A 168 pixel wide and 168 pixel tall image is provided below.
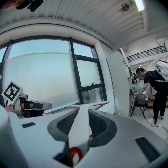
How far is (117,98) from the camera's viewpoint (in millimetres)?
1248

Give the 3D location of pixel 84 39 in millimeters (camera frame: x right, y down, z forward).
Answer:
(32, -1458, 1308)

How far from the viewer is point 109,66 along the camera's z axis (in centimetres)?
135.8

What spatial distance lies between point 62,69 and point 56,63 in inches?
6.88

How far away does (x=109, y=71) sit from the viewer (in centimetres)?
139.9

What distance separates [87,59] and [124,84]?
46.73 inches

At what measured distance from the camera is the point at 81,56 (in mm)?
1233

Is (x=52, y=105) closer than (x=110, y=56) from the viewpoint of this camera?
Yes

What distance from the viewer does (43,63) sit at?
0.809 m

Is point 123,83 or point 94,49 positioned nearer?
point 123,83

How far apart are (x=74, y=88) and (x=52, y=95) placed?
48.8cm

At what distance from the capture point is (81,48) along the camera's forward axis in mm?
1446

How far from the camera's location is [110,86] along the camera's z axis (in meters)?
1.432

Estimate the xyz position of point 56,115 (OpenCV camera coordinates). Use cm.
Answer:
(-4.5, 5.2, 6.8)

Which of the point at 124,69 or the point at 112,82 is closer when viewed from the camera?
the point at 124,69

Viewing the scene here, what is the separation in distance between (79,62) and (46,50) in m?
0.862

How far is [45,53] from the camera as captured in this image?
0.832 m

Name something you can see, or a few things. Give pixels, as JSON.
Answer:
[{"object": "squeegee", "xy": [78, 129]}]
